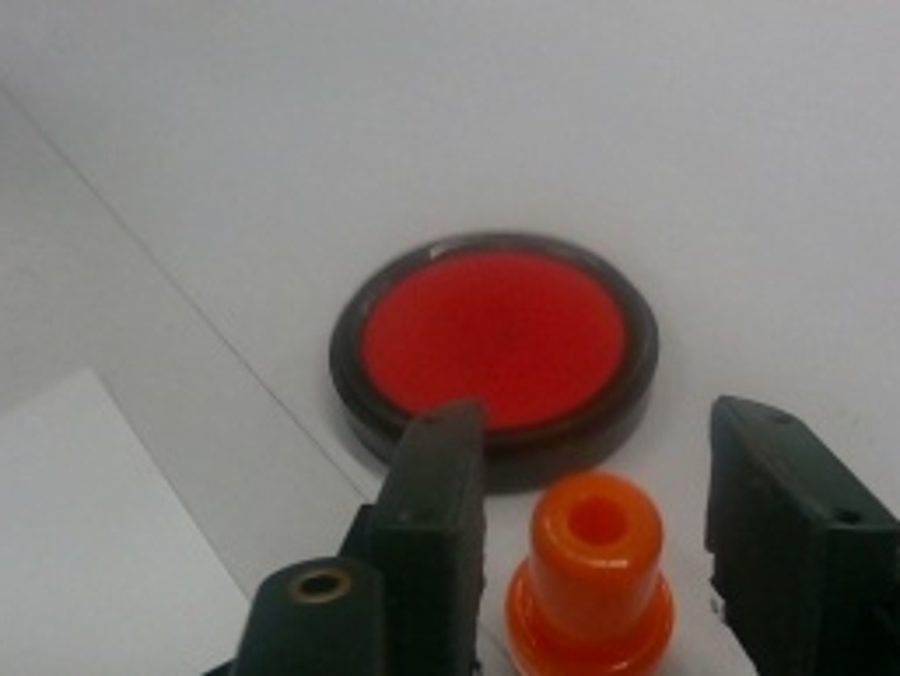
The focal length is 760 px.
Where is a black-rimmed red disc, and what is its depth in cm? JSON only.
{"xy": [499, 320], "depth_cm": 16.3}
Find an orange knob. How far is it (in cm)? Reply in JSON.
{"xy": [590, 614], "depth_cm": 8.9}
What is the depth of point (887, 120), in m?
0.24
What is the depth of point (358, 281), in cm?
19.3
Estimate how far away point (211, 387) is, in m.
0.17
